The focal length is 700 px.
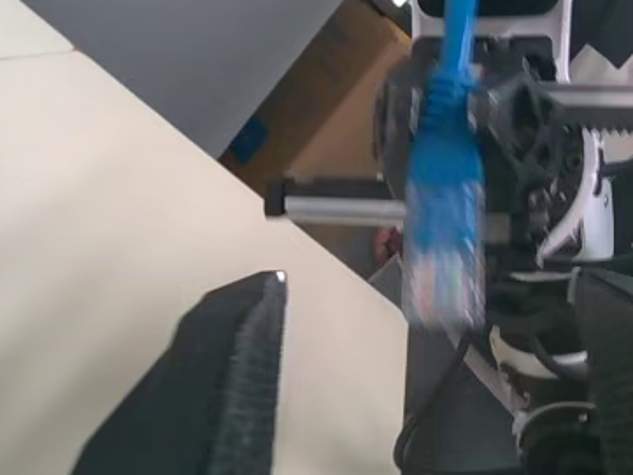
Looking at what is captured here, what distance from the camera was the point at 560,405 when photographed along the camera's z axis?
0.294 m

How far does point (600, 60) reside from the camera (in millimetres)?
722

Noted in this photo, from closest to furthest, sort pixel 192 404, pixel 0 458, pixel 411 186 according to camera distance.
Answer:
pixel 192 404
pixel 411 186
pixel 0 458

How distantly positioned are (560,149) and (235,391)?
11.7 centimetres

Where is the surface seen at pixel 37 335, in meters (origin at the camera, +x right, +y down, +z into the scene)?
(-0.127, 0.045, 0.327)

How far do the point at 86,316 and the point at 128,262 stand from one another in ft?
0.205

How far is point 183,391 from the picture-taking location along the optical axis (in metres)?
0.072

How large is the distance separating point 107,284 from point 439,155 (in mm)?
302

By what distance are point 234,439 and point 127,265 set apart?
0.355 metres

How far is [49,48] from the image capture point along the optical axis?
0.573m

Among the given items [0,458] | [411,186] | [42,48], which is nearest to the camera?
[411,186]

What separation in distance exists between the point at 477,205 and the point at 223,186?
490mm

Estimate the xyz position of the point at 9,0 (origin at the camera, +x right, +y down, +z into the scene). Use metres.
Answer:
(-0.251, -0.195, 0.583)

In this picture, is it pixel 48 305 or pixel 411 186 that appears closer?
pixel 411 186

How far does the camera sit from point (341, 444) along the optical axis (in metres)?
0.425

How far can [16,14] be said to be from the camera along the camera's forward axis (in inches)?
22.63

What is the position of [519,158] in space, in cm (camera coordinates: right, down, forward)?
(4.4, -1.7, 14.6)

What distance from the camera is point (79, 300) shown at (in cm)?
36.3

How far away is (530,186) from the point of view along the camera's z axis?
15.4 cm

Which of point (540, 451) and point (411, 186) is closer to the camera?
point (411, 186)

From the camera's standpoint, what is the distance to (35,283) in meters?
0.351

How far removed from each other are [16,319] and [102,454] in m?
0.283

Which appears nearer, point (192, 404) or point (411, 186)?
point (192, 404)
